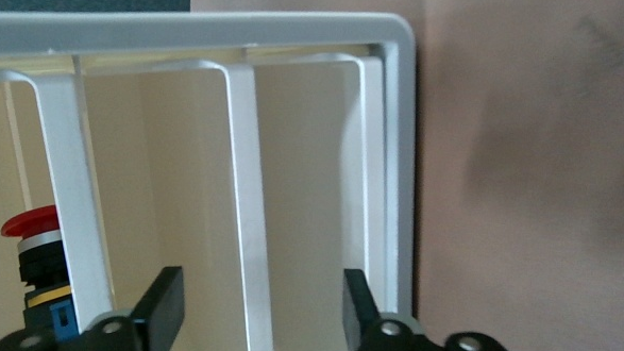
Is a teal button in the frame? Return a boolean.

False

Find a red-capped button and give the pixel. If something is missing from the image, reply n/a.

(31, 237)

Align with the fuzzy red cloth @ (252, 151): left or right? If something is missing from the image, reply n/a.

n/a

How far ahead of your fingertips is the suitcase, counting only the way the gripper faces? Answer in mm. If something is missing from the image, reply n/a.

n/a

